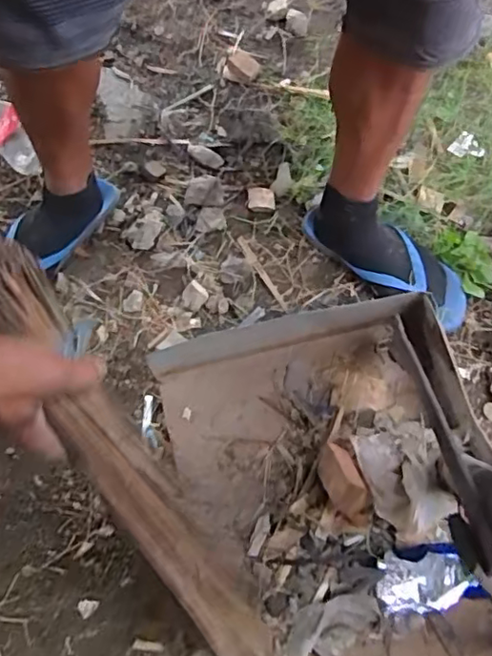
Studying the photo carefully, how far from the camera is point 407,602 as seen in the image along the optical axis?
0.69m

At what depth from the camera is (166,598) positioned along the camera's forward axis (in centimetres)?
73.5

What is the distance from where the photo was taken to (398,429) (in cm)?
71.8

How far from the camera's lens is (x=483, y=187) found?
920 mm

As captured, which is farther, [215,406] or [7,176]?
[7,176]

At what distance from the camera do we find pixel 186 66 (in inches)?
41.92

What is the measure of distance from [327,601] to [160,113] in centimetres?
77.3

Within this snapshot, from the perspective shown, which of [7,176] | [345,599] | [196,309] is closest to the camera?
[345,599]

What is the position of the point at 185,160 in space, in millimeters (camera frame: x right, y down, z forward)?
(-101, -279, 969)

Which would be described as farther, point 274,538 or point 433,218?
point 433,218

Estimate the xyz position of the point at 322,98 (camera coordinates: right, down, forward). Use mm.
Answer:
(134, -400, 1000)

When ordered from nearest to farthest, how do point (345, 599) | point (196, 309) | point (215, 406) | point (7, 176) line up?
point (345, 599) → point (215, 406) → point (196, 309) → point (7, 176)

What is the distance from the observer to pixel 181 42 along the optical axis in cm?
108.5

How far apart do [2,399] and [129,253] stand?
544mm

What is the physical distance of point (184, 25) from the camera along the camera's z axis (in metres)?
1.11

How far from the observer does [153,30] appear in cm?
110.0

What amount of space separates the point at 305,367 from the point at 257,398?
0.07 m

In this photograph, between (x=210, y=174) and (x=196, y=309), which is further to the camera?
(x=210, y=174)

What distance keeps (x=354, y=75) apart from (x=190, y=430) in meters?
0.46

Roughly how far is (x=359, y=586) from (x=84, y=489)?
347 millimetres

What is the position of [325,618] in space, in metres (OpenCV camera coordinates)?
(0.086, 0.304, 0.689)

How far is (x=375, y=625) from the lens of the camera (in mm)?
698

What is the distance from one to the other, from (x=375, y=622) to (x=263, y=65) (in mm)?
879
